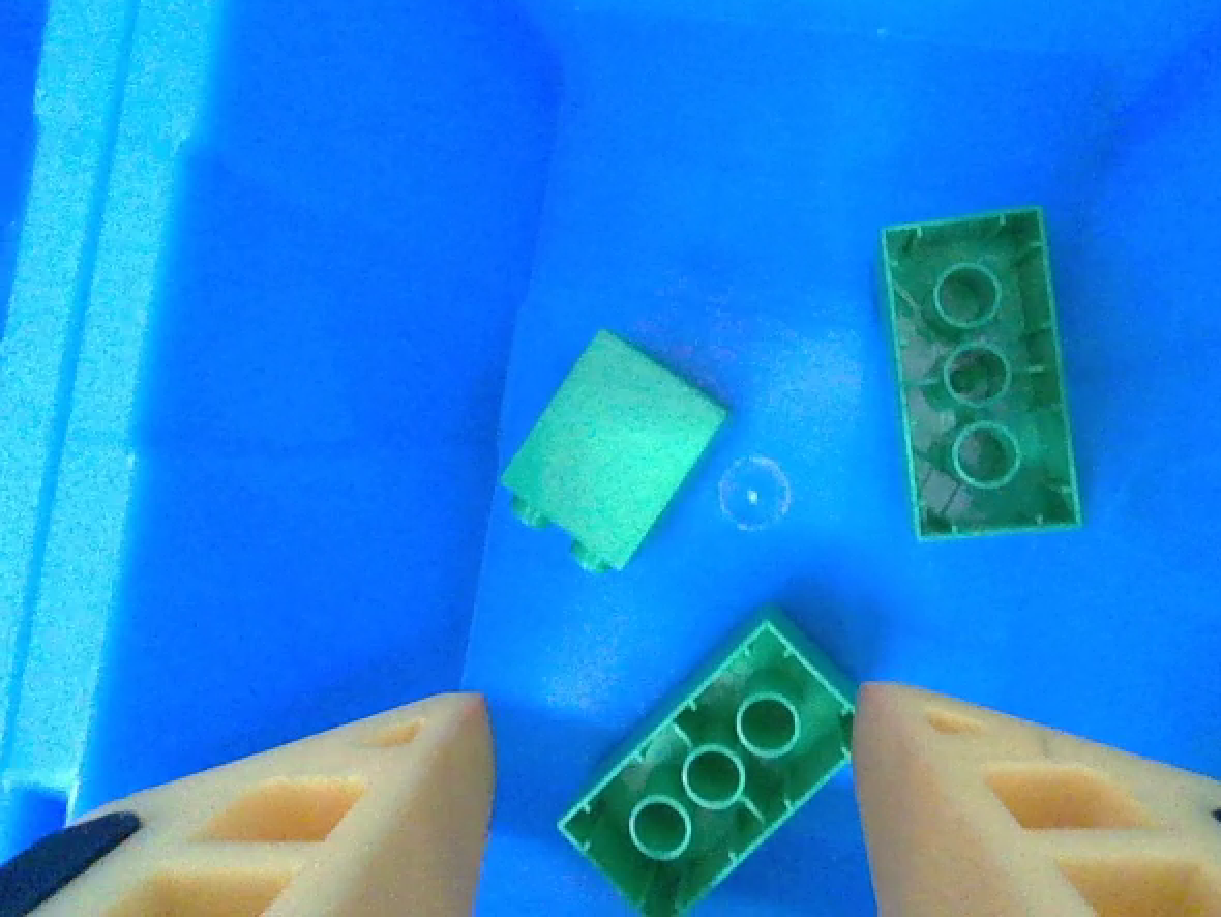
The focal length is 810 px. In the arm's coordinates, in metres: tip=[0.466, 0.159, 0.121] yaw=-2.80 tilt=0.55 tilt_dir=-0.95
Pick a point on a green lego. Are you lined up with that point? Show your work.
Green lego: pixel (748, 746)
Where the gripper would land: (739, 607)
Error right in the picture ≈ 0.003 m
Error up in the picture ≈ -0.025 m
Picture right, in the arm's axes = (cos(yaw), sin(yaw)) = (cos(-2.80), sin(-2.80)) = (-0.942, -0.335)
Picture up, in the arm's axes = (-sin(yaw), cos(yaw)) = (0.335, -0.942)
Move = error right × picture right + error up × picture up = 0.003 × (-0.942, -0.335) + (-0.025) × (0.335, -0.942) = (-0.011, 0.023) m
Target = tip + move = (0.466, 0.159) + (-0.011, 0.023) = (0.455, 0.182) m
Distance to move = √((-0.011)² + 0.023²) = 0.025 m
Lined up (within 0.02 m)? 0.025 ≥ 0.02, so no
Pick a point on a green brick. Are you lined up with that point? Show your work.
Green brick: pixel (967, 286)
Where the gripper would land: (739, 607)
Error right in the picture ≈ 0.051 m
Error up in the picture ≈ 0.068 m
Picture right, in the arm's axes = (cos(yaw), sin(yaw)) = (cos(-2.80), sin(-2.80)) = (-0.942, -0.335)
Picture up, in the arm's axes = (-sin(yaw), cos(yaw)) = (0.335, -0.942)
Move = error right × picture right + error up × picture up = 0.051 × (-0.942, -0.335) + 0.068 × (0.335, -0.942) = (-0.025, -0.081) m
Target = tip + move = (0.466, 0.159) + (-0.025, -0.081) = (0.441, 0.078) m
Distance to move = √((-0.025)² + (-0.081)²) = 0.085 m
Lined up (within 0.02 m)? 0.085 ≥ 0.02, so no
